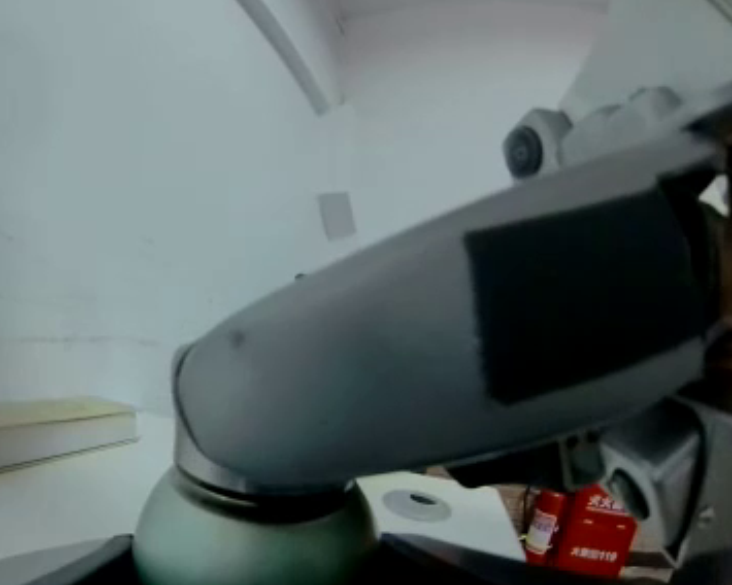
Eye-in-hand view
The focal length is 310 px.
**For this image, determine the depth of point (25, 254). Use inches. Reply in plain English.**
Somewhere near 11.3 in.

**Say which is nearer to the lens: point (330, 522) or point (421, 149). Reply in plain English.**
The closer one is point (330, 522).

**Let me know the depth of point (87, 353). Use inches. Reply in plain English.**
Somewhere near 14.4 in.

**Let me know the depth of point (106, 134). Use inches. Reply in plain English.**
The camera is 17.6 in from point (106, 134).

